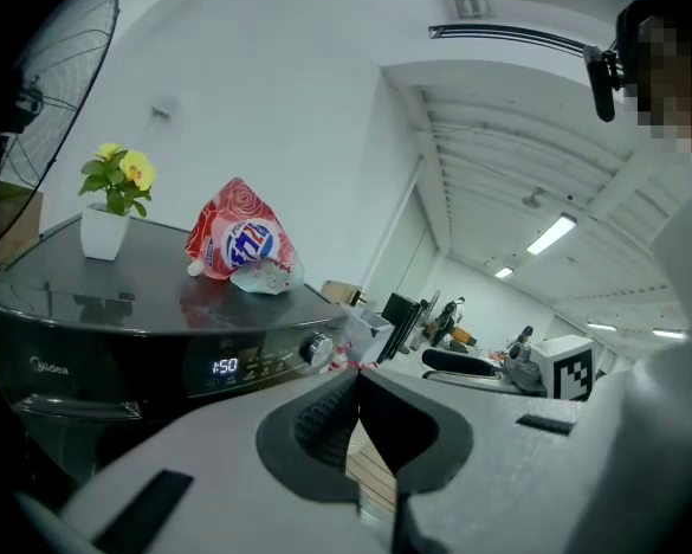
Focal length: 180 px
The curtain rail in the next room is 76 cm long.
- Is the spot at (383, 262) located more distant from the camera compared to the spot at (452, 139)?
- Yep
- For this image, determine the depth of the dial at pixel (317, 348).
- 0.31 m
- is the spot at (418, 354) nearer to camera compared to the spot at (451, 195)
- Nope
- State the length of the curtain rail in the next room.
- The curtain rail is 76 cm long.
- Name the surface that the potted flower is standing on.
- The dark top of a Midea appliance
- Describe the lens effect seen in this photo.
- Wide-angle, fisheye-like distortion
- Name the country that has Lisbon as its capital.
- Lisbon is the capital of Portugal.
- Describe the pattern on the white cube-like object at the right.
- It has a black and white blocky square marker on it.
